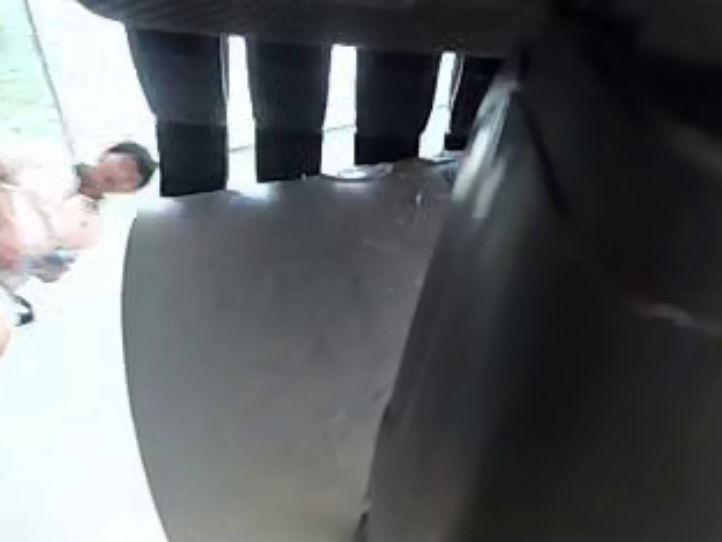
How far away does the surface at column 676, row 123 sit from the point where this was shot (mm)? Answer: 46 mm
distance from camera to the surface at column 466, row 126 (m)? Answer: 0.127 m
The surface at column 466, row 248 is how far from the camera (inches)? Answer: 2.4 in
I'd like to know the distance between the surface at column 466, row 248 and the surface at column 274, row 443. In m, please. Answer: 0.058 m
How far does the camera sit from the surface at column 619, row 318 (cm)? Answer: 5.1 cm
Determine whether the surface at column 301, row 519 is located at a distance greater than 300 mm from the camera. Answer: no
